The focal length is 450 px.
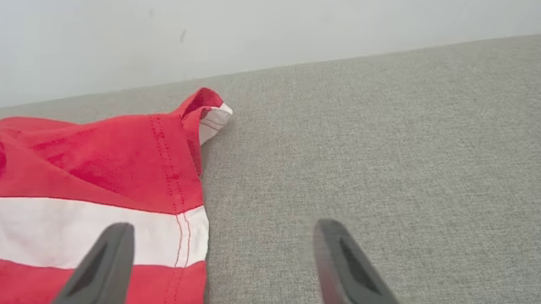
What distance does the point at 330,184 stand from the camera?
271mm

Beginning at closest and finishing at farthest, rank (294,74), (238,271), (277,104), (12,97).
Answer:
(238,271) → (277,104) → (294,74) → (12,97)

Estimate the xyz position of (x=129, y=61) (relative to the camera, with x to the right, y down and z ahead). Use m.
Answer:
(-0.190, -0.120, 0.612)

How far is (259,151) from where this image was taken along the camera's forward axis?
310 mm

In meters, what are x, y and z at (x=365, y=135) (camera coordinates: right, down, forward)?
(0.064, -0.010, 0.311)

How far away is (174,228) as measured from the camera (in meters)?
0.241

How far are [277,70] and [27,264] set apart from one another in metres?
0.293

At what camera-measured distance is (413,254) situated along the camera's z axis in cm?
22.1

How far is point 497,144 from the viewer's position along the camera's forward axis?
28.9cm

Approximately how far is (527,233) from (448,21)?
421 millimetres

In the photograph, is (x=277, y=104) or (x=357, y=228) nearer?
(x=357, y=228)

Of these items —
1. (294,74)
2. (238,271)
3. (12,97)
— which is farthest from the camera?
(12,97)

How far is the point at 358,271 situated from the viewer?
92mm

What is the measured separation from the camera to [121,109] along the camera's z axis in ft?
1.337

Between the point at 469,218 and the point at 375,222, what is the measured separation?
48mm

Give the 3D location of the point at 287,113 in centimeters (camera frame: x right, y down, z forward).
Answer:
(1.2, -2.9, 35.3)

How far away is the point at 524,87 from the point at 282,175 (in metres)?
0.200

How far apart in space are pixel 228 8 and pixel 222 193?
1.205 feet

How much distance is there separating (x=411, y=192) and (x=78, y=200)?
18.6 centimetres

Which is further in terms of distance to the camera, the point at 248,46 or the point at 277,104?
the point at 248,46

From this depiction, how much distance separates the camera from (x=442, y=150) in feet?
0.945

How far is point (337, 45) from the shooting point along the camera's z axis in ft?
1.974

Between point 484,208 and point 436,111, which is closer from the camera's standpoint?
point 484,208
